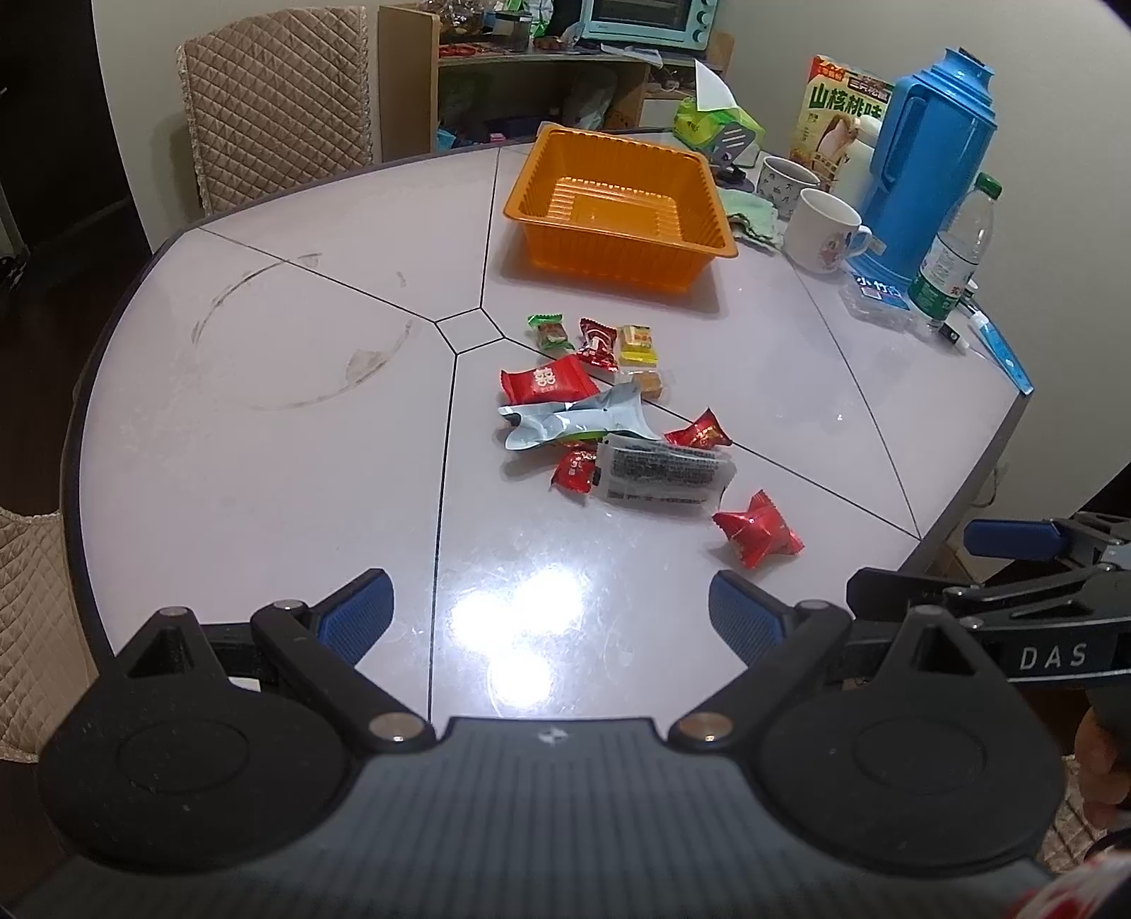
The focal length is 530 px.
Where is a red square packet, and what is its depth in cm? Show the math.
Location: (546, 380)
Edges: (505, 394), (588, 374)
Apparent size = √((588 − 505)² + (394 − 374)²) = 85 px
Real size ≈ 6.4 cm
Depth = focal length × real size ÷ apparent size = 530 × 6.4 ÷ 85 = 39.9 cm
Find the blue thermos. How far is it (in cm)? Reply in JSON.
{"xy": [934, 142], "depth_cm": 42.3}
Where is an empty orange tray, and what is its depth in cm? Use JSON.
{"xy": [616, 241], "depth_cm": 45.2}
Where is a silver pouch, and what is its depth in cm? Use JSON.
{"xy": [577, 419], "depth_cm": 35.8}
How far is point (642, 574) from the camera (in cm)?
32.2
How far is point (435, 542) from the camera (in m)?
0.320
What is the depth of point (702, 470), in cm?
32.2
